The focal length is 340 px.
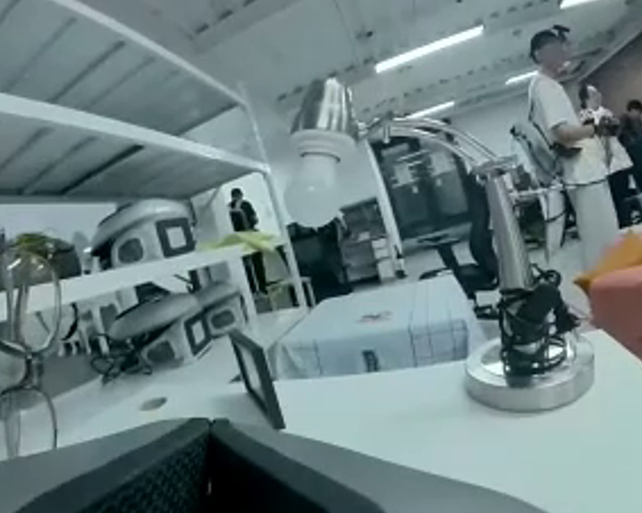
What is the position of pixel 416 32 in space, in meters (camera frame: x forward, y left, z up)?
(3.707, -1.241, 2.567)

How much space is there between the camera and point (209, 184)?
1.804 metres

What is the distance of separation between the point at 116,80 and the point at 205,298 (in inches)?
40.63

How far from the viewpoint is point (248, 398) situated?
20.25 inches

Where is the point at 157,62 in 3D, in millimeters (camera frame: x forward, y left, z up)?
(1154, 620, 799)

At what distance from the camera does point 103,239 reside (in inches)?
41.95

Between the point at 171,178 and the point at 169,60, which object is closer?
the point at 169,60

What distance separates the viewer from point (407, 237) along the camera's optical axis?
518.3cm

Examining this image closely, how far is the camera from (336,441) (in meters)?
0.365

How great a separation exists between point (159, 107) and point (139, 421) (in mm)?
1570

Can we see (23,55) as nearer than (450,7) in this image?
Yes

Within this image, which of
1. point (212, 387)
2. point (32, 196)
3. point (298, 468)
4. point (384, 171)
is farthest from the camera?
point (384, 171)

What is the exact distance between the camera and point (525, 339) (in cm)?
35.7

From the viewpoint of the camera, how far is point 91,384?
3.403ft

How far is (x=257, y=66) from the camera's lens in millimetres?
3362

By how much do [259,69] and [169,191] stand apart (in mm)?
2448

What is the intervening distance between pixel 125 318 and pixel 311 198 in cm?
118.6
